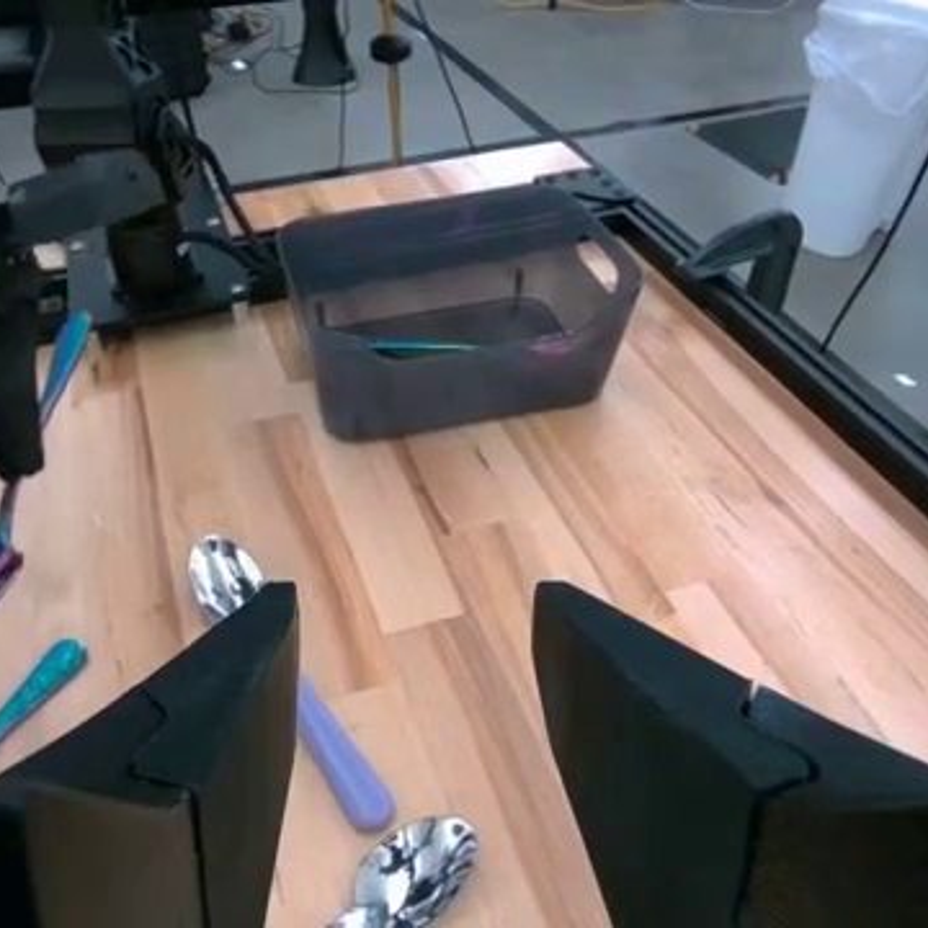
How far should the end effector advance along its axis to be level with the teal handle at (60,666)? Give it in mm.
Answer: Approx. 237 millimeters
How far must the jaws travel forward to reach the level of the silver spoon at (416,867)? Give it in mm.
Answer: Approx. 137 millimeters
Left or right: where is the teal handle at (60,666) relative to the jaws?
Answer: Left
Quick one: fingertip distance to the lavender handle at (359,787)? Give it in mm.
Answer: Approx. 255 millimeters
